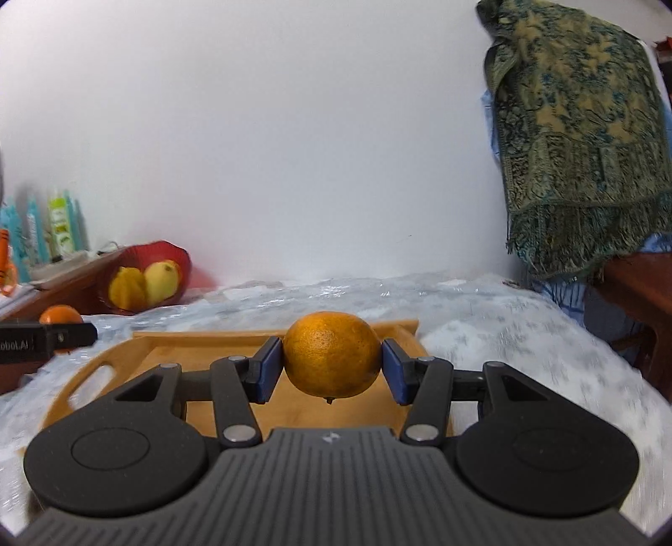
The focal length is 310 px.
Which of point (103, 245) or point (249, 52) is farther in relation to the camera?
point (103, 245)

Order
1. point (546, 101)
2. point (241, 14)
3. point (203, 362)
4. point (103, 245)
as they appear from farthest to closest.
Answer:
point (103, 245)
point (241, 14)
point (546, 101)
point (203, 362)

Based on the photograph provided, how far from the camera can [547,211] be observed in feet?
1.510

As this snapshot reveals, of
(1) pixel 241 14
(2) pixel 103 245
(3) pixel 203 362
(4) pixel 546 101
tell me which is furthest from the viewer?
(2) pixel 103 245

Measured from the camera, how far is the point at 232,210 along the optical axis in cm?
66.4

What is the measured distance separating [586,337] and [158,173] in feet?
2.899

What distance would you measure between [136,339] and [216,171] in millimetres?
430

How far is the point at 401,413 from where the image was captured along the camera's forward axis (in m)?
0.222

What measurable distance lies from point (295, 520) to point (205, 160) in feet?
2.364

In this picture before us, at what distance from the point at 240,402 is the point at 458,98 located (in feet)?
2.277

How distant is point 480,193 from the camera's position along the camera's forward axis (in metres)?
0.615

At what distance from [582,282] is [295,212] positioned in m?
0.620

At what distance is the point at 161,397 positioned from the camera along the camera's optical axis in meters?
0.067

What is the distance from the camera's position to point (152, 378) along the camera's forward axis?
0.255 feet

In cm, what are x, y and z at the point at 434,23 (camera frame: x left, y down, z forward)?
(-22.5, -54.5, 51.1)

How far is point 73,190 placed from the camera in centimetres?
67.2

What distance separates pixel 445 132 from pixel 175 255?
0.638 metres

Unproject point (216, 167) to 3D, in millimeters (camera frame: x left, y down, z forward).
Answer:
(258, -224, 639)

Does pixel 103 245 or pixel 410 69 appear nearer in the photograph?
pixel 410 69

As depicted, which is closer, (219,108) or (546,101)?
(546,101)

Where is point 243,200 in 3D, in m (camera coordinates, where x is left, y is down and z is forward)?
(0.195, -0.149, 0.656)

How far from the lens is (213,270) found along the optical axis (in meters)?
0.707

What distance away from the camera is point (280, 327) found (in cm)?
42.0
